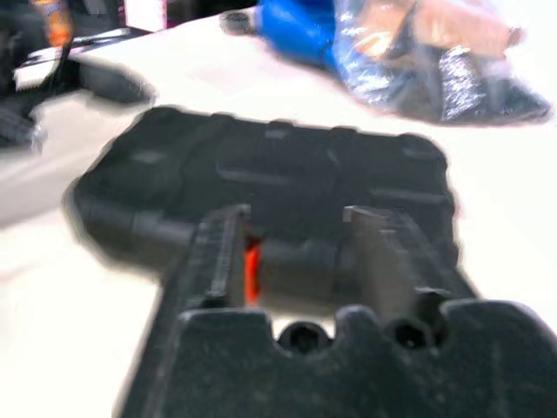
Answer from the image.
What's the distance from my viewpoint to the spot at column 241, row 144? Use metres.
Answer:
around 0.236 m
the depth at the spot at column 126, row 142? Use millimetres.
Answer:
around 234 mm
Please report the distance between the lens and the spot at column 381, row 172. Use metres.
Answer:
around 0.217 m
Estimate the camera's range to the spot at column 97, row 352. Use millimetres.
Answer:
around 183 mm
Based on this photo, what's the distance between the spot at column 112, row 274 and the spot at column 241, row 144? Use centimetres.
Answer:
around 12.1 cm
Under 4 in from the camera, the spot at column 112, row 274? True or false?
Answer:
false
